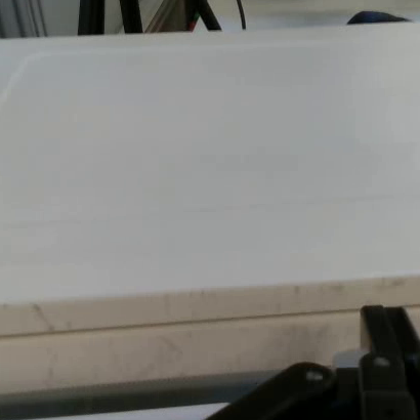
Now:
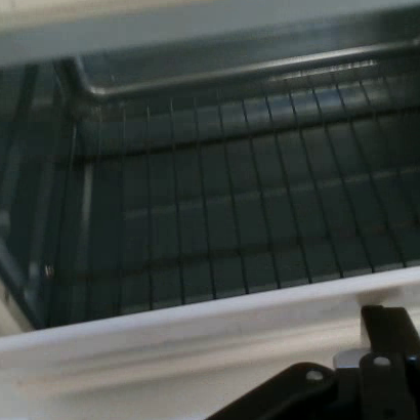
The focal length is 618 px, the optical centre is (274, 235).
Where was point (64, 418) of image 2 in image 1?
out of view
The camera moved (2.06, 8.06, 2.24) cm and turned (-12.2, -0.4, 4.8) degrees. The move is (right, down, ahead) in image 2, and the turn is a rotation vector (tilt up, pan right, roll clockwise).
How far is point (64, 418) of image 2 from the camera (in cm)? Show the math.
Same point in image 1: out of view, so can't triangulate
Depth: about 43.6 cm
